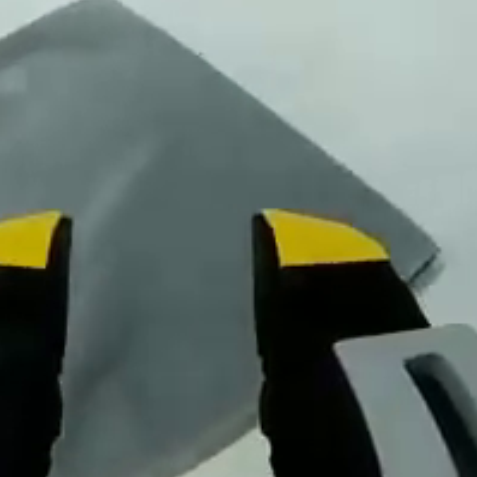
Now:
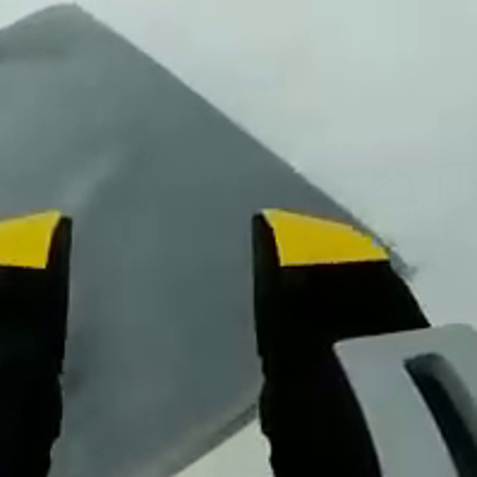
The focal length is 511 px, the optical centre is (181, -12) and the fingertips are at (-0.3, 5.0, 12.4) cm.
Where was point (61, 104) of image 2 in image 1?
[97, 94]
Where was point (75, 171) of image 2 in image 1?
[111, 162]
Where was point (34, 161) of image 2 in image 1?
[69, 152]
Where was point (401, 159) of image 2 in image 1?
[429, 155]
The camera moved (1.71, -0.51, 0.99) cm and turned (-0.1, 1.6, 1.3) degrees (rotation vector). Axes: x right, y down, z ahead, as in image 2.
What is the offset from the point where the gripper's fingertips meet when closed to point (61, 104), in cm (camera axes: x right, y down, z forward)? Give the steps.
Same point in image 1: (97, 94)
Lens distortion: too large to triangulate
Depth ≈ 36.7 cm
Right of the camera ≈ -8.9 cm
Down from the camera ≈ 8.7 cm
From the fingertips = (right, down, depth) - fingertips = (-8.9, 8.7, 36.7) - (-0.3, 5.0, 12.4) = (-8.6, 3.7, 24.3) cm
If I closed now, would that point be between the fingertips? no
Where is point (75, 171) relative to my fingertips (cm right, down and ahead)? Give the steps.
Same point in image 1: (111, 162)
Lens distortion: too large to triangulate
Depth ≈ 30.8 cm
Right of the camera ≈ -6.8 cm
Down from the camera ≈ 11.8 cm
From the fingertips = (right, down, depth) - fingertips = (-6.8, 11.8, 30.8) - (-0.3, 5.0, 12.4) = (-6.5, 6.8, 18.4) cm
If I closed now, would that point be between the fingertips? no
